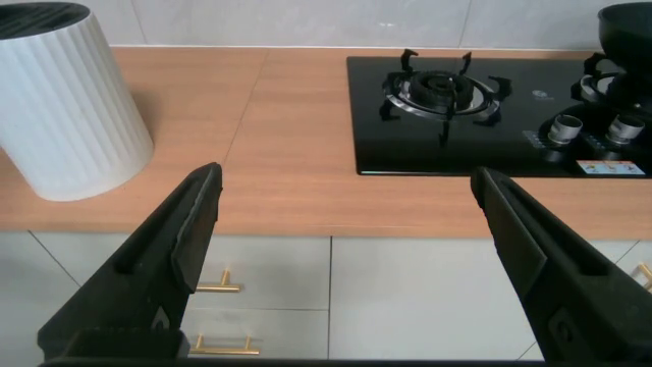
From the camera's viewpoint, is the spot at pixel (265, 106) closer in than the spot at pixel (137, 143)? Answer in JSON.
Answer: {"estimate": false}
Tell me how far into the scene the spot at pixel (229, 214) sits, measured from the camera. (in inches) Answer in JSON.
Answer: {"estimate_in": 16.3}
Is the spot at pixel (90, 202) more than 7 inches from where the picture was taken? Answer in JSON.
Answer: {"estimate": true}
What depth does the camera see the spot at pixel (447, 223) at (inches)? Answer in JSON.
Answer: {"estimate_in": 16.4}
depth from camera for the spot at pixel (272, 135)
(in inches) Answer in JSON.
Answer: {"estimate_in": 21.0}
How far away from the viewer does the spot at pixel (351, 223) sit (inches)? Answer in JSON.
Answer: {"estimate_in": 16.3}
